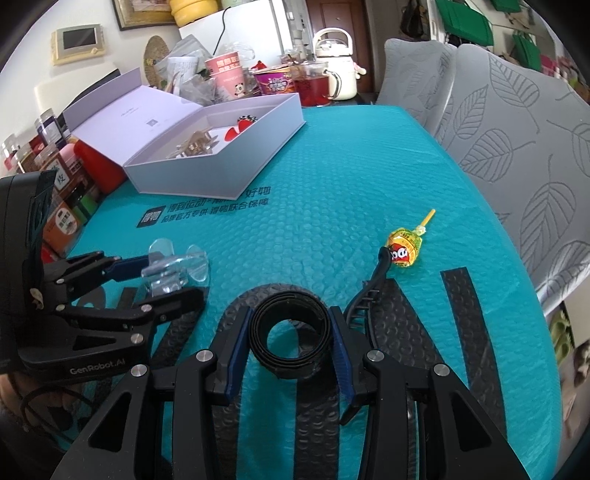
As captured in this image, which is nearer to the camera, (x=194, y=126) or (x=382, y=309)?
(x=382, y=309)

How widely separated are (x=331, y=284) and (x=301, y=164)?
0.542 feet

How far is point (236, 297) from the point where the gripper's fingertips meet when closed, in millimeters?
50

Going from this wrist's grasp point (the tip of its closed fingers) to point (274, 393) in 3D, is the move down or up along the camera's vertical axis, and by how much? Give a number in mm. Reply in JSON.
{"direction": "down", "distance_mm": 45}

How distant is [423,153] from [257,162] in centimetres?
20.6

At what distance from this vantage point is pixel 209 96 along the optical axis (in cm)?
40.4

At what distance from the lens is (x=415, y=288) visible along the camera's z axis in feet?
0.45

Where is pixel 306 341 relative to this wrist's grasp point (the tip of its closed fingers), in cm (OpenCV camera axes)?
(0.9, 1.8, 0.1)

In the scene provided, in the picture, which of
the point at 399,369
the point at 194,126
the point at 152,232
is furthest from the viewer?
the point at 194,126

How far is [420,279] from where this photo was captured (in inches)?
5.48

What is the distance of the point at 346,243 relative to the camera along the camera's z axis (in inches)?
6.76

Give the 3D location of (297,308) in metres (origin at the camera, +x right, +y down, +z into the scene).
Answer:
(0.004, 0.029, 0.114)

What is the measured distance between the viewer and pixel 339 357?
0.08m

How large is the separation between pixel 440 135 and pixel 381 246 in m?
0.38

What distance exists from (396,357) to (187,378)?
11.0 centimetres

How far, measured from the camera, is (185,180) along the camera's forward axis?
242 mm

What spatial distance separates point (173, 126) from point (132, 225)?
21.4cm

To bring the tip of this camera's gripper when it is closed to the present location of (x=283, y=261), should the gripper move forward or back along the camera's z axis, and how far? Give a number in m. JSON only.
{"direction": "forward", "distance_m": 0.043}

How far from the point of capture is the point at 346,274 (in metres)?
0.16

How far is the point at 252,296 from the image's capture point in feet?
0.52

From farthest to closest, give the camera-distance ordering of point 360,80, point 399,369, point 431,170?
1. point 360,80
2. point 431,170
3. point 399,369

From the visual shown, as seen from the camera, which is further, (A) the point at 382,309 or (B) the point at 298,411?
(A) the point at 382,309

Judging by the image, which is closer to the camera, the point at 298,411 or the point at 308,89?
the point at 298,411

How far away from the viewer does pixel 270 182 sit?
0.24 meters

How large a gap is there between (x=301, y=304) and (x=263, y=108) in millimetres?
373

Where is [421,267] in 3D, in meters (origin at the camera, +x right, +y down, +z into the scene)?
(0.095, 0.011, 0.145)

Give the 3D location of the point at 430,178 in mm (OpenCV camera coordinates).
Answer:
(148, -77, 197)
